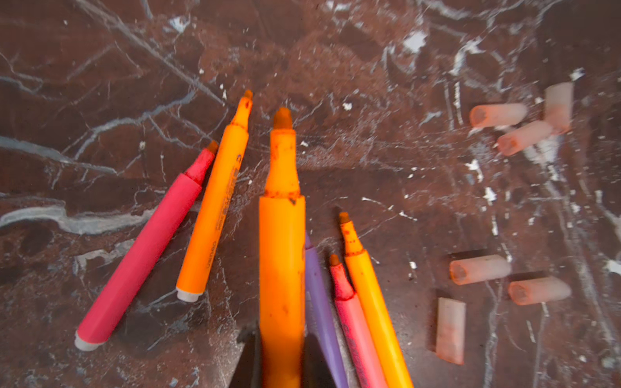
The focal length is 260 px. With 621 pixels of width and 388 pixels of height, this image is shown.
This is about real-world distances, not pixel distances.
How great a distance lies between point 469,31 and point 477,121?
73 millimetres

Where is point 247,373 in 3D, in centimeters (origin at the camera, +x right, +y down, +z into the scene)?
(-1.8, 4.7, 7.1)

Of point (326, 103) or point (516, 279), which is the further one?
point (516, 279)

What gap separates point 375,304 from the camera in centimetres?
16.6

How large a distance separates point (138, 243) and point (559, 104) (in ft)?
1.046

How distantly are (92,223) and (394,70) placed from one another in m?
0.224

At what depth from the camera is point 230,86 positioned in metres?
0.172

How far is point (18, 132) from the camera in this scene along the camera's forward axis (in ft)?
0.439

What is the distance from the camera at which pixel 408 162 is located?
0.201m

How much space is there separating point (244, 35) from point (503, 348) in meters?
0.277

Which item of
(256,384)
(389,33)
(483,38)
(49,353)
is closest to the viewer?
(256,384)

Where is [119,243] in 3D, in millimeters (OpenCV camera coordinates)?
(-112, 27, 142)

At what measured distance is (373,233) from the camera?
186 mm

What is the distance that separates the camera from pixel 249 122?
17.2cm

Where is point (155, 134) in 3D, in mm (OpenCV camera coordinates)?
(-96, -34, 155)

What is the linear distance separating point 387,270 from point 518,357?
0.118 meters

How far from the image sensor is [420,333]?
0.187 metres

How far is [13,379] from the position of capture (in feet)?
0.394

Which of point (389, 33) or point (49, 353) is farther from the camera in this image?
point (389, 33)

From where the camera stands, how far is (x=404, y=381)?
16.4cm

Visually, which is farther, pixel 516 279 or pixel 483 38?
pixel 483 38

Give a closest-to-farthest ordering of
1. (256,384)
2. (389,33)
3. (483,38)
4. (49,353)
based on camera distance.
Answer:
(256,384), (49,353), (389,33), (483,38)

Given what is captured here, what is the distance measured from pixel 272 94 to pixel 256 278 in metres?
0.114
